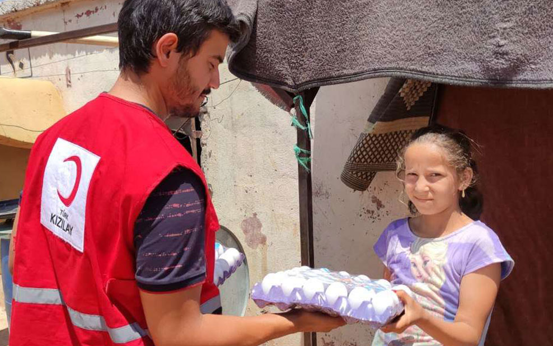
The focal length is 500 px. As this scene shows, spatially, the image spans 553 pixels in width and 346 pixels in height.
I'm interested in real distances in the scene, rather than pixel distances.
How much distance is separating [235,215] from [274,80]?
201cm

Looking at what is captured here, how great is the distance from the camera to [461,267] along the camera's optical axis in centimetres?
151

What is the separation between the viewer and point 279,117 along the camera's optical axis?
12.0ft

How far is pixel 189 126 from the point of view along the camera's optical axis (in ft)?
13.0

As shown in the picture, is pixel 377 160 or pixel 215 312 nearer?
pixel 215 312

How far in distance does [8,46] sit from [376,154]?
230 cm

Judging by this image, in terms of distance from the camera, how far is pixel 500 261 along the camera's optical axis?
1.47 metres

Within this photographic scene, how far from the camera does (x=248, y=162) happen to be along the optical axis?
3844 millimetres

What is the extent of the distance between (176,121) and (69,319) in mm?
3033

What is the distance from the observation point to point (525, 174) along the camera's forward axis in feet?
8.22

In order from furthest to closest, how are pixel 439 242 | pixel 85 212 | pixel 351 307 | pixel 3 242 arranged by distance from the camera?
pixel 3 242 → pixel 439 242 → pixel 351 307 → pixel 85 212

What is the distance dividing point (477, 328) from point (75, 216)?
1.11m

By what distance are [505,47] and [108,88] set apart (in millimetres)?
3974

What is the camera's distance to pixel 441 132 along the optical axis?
5.49 feet

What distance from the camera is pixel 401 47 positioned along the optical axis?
5.72ft

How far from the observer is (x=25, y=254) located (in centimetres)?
110

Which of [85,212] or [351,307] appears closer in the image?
[85,212]

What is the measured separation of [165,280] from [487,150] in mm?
2146

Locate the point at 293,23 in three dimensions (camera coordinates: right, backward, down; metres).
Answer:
(0.07, -1.99, -0.59)

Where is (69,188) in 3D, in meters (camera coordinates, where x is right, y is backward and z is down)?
(-0.42, -1.03, 0.03)

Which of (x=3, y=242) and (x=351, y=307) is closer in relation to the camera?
(x=351, y=307)

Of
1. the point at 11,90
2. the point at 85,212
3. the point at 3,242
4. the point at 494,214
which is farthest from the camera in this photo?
the point at 11,90

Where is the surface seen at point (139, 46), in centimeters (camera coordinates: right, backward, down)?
(-29, -108, -27)
